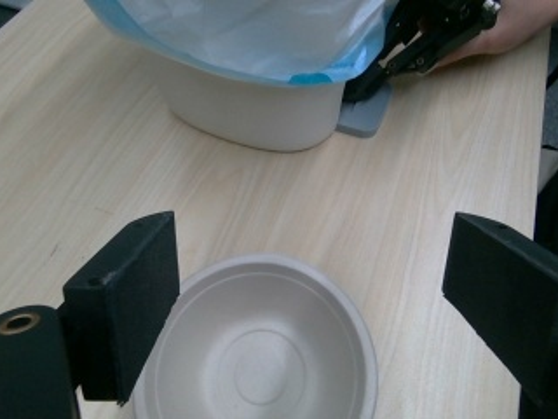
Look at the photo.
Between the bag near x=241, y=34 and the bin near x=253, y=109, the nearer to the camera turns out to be the bag.
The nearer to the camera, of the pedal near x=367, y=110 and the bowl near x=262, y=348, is the bowl.
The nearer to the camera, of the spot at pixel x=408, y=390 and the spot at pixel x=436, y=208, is the spot at pixel x=408, y=390.
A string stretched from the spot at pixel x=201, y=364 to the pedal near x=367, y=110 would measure 24.9 centimeters.
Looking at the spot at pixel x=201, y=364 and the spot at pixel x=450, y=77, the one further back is the spot at pixel x=450, y=77.
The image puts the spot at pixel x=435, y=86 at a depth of 36.6 centimeters.
